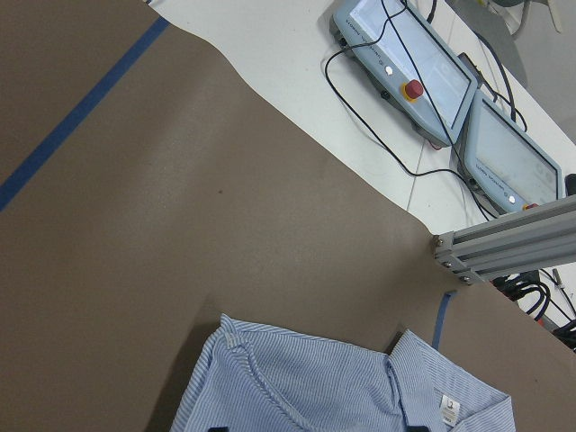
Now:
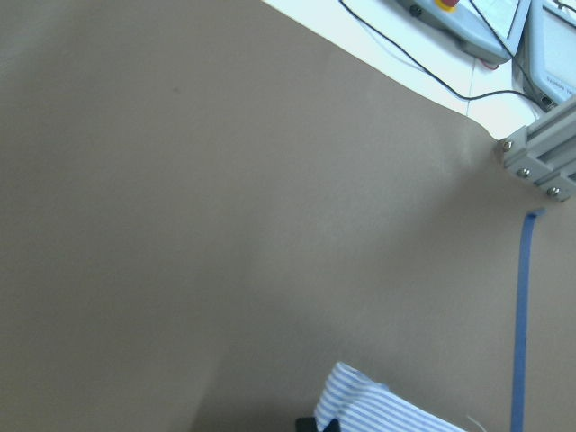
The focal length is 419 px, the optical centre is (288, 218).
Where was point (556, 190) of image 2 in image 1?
[466, 278]
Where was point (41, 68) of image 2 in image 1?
[130, 172]
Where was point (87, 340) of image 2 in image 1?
[161, 382]
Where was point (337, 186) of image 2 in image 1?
[322, 270]
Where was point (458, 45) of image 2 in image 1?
[414, 127]
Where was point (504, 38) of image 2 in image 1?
[449, 127]
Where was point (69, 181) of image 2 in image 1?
[149, 264]
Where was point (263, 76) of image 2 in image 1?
[279, 179]
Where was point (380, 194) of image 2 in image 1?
[350, 277]
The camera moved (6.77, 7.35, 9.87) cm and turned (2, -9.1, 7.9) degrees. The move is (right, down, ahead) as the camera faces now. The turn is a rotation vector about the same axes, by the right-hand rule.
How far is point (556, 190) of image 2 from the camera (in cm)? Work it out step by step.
Match in image 1: (466, 278)
Lens distortion: small
With the camera's turn undone = (466, 278) rotated by (-2, 9.1, -7.9) degrees = (561, 267)
Disparity in y = 267 - 190 = 77 px
Pixels from centre = 267 - 218 = 49 px
Depth = (focal length * move down - pixels from centre * move ahead) / disparity = (419 * 7.35 - 49 * 9.87) / 77 = (3079.65 - 483.63) / 77 = 2596.02 / 77 = 33.7 cm
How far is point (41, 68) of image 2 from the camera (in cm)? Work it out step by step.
Match in image 1: (130, 172)
Lens distortion: small
With the camera's turn undone = (130, 172) rotated by (-2, 9.1, -7.9) degrees = (199, 205)
Disparity in x = 199 - 41 = 158 px
Pixels from centre = 199 - 288 = -89 px
Depth = (focal length * move right - pixels from centre * move ahead) / disparity = (419 * 6.77 - (-89) * 9.87) / 158 = (2836.63 - (-878.43)) / 158 = 3715.06 / 158 = 23.5 cm
